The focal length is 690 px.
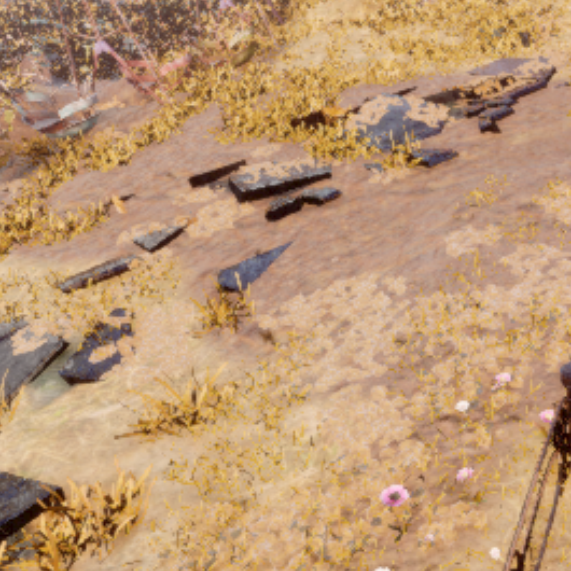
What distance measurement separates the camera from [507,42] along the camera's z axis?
681 inches

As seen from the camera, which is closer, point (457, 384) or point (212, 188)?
point (457, 384)

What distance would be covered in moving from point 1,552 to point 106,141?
524 inches

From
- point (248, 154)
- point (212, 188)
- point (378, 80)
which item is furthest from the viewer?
point (378, 80)

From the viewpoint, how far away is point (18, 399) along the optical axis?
25.5 ft

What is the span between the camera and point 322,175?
12.0 meters

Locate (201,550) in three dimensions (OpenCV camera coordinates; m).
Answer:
(-0.53, 1.81, 4.88)

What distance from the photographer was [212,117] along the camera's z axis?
1770 centimetres

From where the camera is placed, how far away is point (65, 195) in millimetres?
14613

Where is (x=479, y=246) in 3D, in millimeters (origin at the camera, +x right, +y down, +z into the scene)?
(2264, -452, 7758)

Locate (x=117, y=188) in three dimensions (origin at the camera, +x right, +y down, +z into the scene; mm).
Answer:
(-3001, -1807, 14253)

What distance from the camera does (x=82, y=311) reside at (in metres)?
9.48

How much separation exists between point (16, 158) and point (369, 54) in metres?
9.67

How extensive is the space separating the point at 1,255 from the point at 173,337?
5.06 m

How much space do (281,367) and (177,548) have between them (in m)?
2.30

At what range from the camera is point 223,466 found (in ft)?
19.6

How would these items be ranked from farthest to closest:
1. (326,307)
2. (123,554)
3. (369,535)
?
(326,307)
(123,554)
(369,535)

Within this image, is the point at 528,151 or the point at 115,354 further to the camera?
the point at 528,151

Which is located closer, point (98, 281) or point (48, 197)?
point (98, 281)

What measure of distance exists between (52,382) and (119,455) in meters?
1.88

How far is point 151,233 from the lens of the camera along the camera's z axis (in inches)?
452

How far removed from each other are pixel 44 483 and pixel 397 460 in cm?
305

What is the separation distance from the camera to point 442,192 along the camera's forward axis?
1015 centimetres
